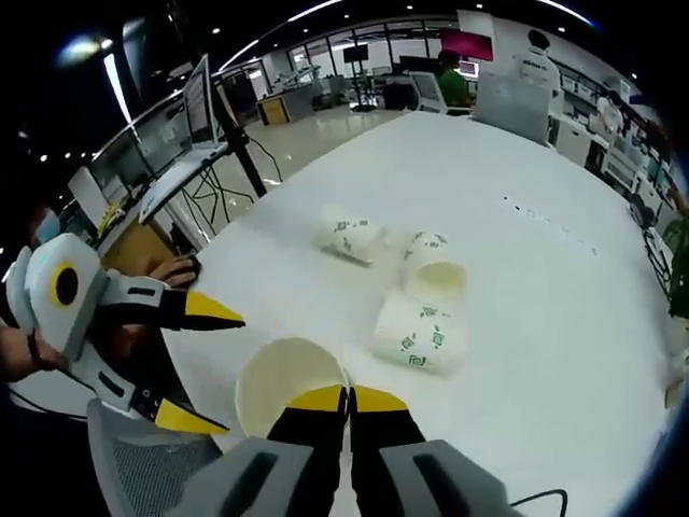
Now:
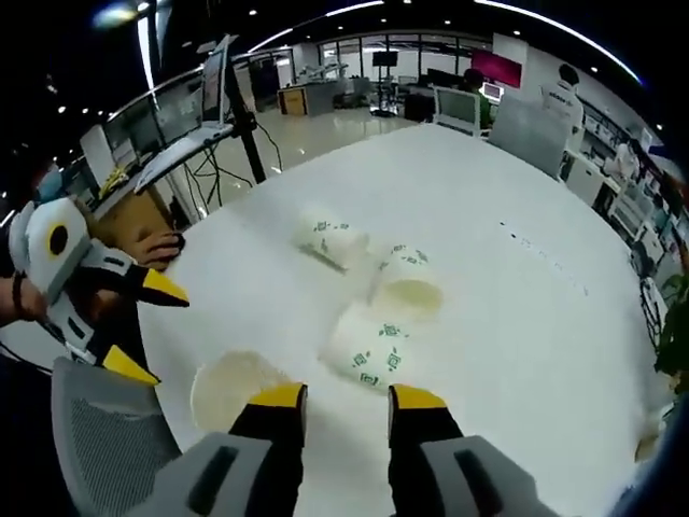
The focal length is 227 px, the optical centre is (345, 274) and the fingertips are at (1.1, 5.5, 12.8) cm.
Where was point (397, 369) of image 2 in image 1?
[442, 346]
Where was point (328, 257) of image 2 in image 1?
[351, 255]
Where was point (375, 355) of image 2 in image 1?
[420, 337]
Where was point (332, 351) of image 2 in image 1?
[379, 340]
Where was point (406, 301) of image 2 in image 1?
[434, 283]
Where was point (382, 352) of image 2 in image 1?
[426, 333]
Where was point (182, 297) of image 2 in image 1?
[235, 318]
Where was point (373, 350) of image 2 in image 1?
[417, 332]
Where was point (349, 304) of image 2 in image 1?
[384, 294]
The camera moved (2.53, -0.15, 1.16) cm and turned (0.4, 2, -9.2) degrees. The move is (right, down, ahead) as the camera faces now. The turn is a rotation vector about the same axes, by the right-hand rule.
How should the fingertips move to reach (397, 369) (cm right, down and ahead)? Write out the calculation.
Match in image 1: (442, 346)
Lens distortion: too large to triangulate
Depth by eye ≈ 17.1 cm
Right of the camera ≈ 4.3 cm
Down from the camera ≈ 7.8 cm
Offset = (right, down, depth) - fingertips = (4.3, 7.8, 17.1) - (1.1, 5.5, 12.8) = (3.2, 2.3, 4.3) cm
Between the fingers? no
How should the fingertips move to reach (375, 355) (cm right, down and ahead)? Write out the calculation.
Match in image 1: (420, 337)
Lens distortion: too large to triangulate
Depth by eye ≈ 17.5 cm
Right of the camera ≈ 2.4 cm
Down from the camera ≈ 6.6 cm
Offset = (right, down, depth) - fingertips = (2.4, 6.6, 17.5) - (1.1, 5.5, 12.8) = (1.3, 1.1, 4.7) cm
Between the fingers? no
